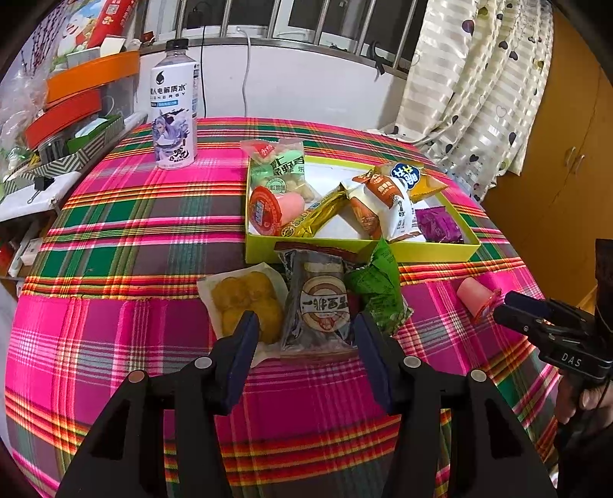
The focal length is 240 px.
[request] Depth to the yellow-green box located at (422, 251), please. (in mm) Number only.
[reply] 222
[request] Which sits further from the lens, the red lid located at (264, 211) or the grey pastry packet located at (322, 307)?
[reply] red lid
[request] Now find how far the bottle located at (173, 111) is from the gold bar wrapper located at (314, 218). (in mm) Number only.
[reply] 222
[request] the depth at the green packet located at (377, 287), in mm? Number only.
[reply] 163
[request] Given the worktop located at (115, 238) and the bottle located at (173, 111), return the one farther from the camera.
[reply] bottle
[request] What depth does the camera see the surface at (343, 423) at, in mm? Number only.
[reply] 125
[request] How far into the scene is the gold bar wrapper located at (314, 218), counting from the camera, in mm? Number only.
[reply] 213
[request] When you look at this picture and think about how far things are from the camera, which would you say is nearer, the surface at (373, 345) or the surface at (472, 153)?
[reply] surface at (373, 345)
